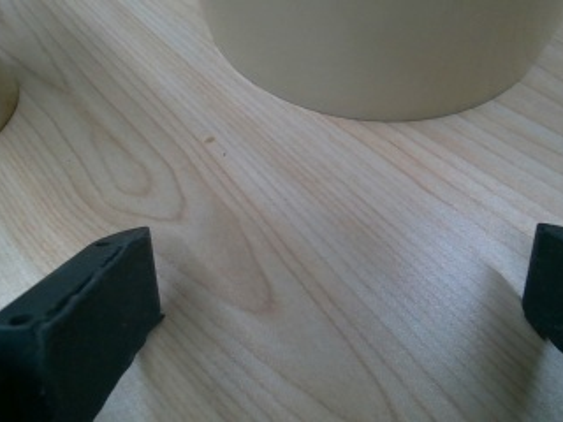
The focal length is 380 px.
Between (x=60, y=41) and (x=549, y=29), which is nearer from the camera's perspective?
(x=549, y=29)

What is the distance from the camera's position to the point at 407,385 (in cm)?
8.6

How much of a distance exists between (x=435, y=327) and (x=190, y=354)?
0.195 feet

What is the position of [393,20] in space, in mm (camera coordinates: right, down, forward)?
(27, -46, 91)

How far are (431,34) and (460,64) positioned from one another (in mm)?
16

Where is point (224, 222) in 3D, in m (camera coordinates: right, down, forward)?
(-0.016, 0.003, 0.108)

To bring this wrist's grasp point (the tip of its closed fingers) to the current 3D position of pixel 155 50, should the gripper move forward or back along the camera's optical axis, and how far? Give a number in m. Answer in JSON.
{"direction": "forward", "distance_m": 0.030}

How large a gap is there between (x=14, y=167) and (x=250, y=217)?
2.93 inches

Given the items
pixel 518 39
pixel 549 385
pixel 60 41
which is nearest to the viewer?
pixel 549 385

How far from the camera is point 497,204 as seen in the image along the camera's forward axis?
105 millimetres

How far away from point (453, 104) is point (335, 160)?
42 mm

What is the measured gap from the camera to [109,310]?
6.7 centimetres

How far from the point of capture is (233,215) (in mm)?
109

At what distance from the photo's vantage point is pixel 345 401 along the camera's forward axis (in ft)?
0.280

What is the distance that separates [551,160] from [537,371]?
0.063m

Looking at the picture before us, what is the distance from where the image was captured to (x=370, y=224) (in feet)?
0.344

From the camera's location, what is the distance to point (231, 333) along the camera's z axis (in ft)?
0.309

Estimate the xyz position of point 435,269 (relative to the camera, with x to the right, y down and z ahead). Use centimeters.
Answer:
(4.1, 1.6, 9.8)

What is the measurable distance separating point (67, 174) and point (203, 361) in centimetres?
7.0

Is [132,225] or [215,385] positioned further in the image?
[132,225]

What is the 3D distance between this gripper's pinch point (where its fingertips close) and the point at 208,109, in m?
0.059

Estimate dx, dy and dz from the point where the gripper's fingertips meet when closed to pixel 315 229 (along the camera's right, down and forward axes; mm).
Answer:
(-7, -1, -6)

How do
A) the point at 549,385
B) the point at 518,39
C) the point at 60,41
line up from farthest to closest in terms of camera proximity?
the point at 60,41, the point at 518,39, the point at 549,385

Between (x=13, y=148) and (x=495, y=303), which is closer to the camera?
(x=495, y=303)

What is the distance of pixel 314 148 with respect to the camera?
4.64 inches

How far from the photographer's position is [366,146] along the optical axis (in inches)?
4.60

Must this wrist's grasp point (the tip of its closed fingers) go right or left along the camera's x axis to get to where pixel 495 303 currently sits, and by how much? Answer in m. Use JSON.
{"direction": "right", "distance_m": 0.038}
